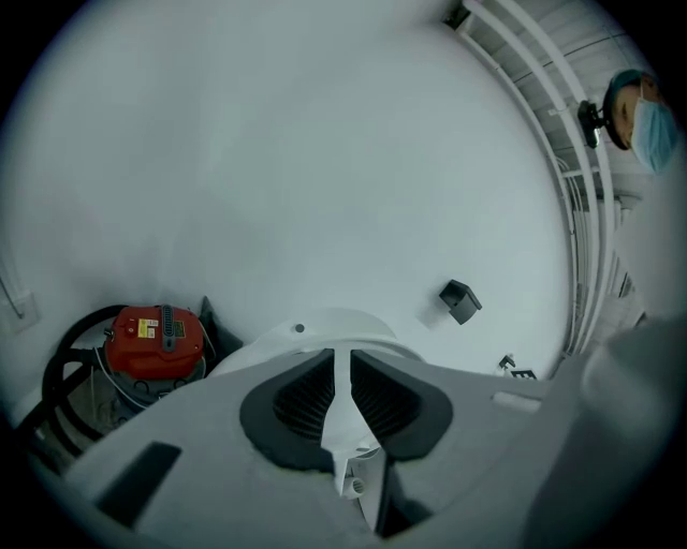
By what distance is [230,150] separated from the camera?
0.44 metres

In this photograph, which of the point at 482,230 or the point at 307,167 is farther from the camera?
the point at 482,230

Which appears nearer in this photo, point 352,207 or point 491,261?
point 352,207

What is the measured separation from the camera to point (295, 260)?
56.9 centimetres

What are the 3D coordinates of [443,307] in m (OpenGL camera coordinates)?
(0.480, -0.172, -0.698)

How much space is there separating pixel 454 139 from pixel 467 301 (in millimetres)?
725

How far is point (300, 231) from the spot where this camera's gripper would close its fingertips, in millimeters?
507

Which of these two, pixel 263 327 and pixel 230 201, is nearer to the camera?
pixel 230 201

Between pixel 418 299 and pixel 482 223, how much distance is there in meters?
0.50

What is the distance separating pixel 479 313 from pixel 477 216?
539mm

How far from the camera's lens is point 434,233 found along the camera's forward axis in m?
0.61

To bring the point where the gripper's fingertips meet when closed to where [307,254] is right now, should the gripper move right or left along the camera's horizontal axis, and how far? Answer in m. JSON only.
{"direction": "left", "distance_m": 0.138}

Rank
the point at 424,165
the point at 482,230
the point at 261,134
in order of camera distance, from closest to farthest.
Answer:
the point at 261,134
the point at 424,165
the point at 482,230

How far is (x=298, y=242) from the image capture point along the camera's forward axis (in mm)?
557

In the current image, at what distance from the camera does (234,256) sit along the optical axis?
1.764 feet

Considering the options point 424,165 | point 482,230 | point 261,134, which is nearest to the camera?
point 261,134

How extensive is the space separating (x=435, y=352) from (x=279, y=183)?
1.07m

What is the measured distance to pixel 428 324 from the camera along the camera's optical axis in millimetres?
708

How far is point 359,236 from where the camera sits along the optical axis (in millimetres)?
577

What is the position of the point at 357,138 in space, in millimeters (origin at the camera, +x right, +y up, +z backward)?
(51, 485, -493)

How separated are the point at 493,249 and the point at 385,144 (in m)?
0.74

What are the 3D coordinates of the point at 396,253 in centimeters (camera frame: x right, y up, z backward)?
(20.4, 7.0, -60.9)

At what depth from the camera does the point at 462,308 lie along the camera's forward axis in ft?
1.94

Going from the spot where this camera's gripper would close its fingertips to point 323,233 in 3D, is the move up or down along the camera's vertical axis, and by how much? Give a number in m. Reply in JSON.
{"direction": "up", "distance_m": 0.189}

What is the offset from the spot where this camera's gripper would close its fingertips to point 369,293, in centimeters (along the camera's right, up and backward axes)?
(9.5, -3.3, -52.2)

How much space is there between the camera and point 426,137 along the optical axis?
51.2cm

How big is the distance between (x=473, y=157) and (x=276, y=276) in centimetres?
103.3
